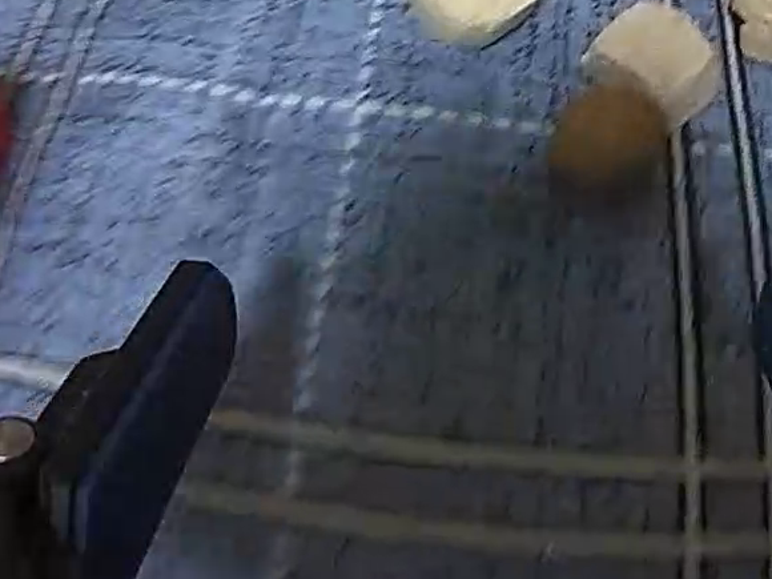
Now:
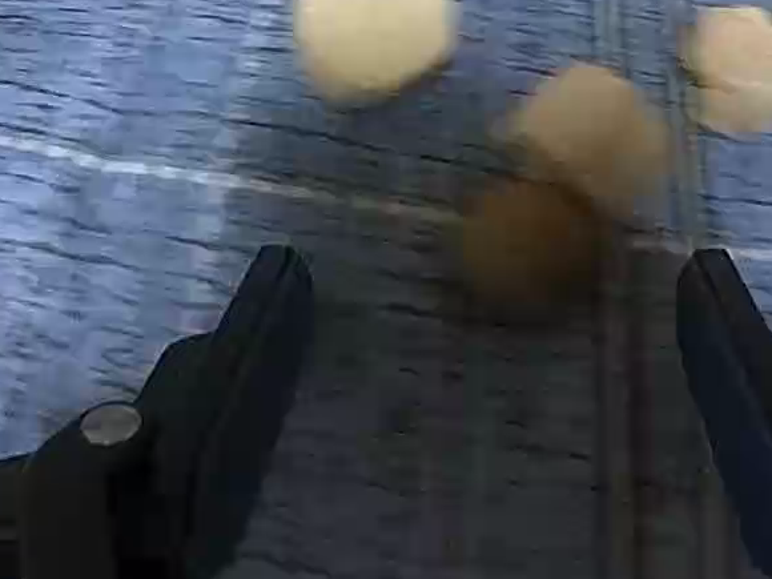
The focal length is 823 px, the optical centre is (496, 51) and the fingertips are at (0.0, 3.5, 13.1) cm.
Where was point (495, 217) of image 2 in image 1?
[581, 117]
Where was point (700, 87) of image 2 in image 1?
[744, 24]
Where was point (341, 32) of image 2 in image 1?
out of view
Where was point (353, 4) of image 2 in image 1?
out of view
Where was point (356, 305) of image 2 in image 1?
[474, 195]
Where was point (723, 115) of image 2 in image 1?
[763, 46]
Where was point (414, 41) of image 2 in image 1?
out of view
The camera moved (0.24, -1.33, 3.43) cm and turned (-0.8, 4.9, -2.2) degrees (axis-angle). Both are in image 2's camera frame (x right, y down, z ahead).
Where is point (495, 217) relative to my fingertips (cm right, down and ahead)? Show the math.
Match in image 1: (581, 117)
Lens distortion: small
Corrected for the turn = (581, 117) rotated by (0.8, -4.9, 2.2) degrees = (508, 107)
Disparity in y = 107 - 217 = -110 px
Pixels from centre = 107 - 51 = 56 px
Depth = (focal length * move down - pixels from centre * move ahead) / disparity = (823 * (-1.33) - 56 * 3.43) / (-110) = (-1094.59 - 192.08) / (-110) = -1286.67 / (-110) = 11.7 cm
Right of the camera = (x - centre x) * depth / focal length = (495 - 496) * 11.7 / 823 = 0.0 cm
Down from the camera = (y - centre y) * depth / focal length = (217 - 51) * 11.7 / 823 = 2.4 cm
From the fingertips = (right, down, depth) - fingertips = (0.0, 2.4, 11.7) - (0.0, 3.5, 13.1) = (0.0, -1.1, -1.4) cm
Between the fingers? maybe
